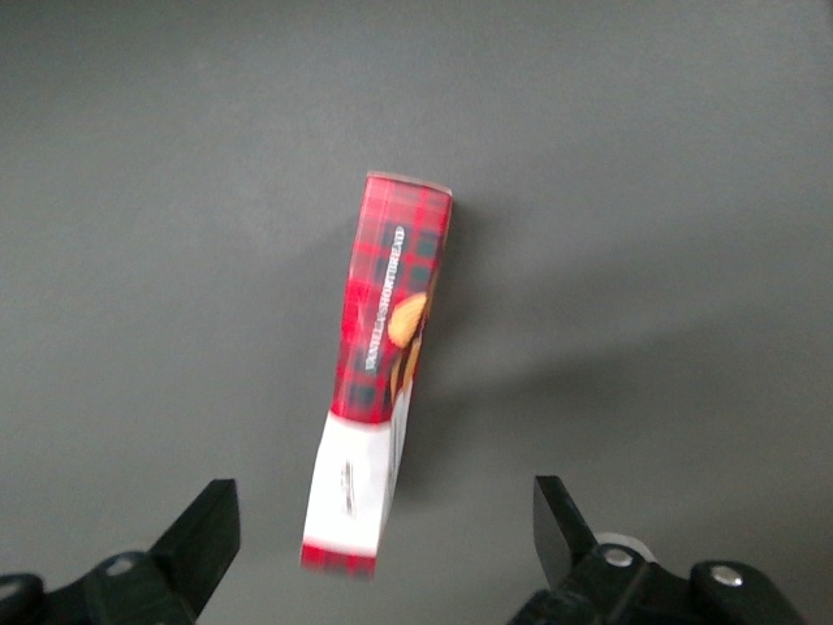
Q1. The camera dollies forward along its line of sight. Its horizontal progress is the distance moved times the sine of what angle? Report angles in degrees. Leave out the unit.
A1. 9

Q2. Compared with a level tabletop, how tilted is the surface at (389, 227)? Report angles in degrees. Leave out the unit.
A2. 1

